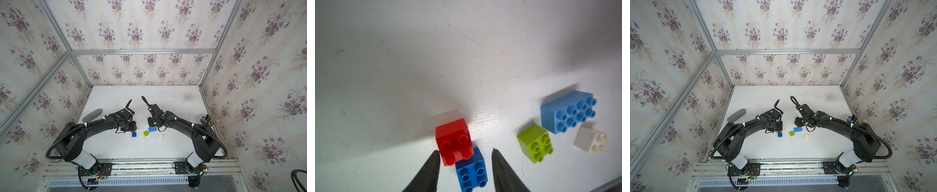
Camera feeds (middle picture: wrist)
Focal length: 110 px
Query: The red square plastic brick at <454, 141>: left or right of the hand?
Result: left
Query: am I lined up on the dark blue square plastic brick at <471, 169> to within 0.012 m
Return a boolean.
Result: false
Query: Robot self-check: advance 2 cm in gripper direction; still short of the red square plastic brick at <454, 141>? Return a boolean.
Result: false
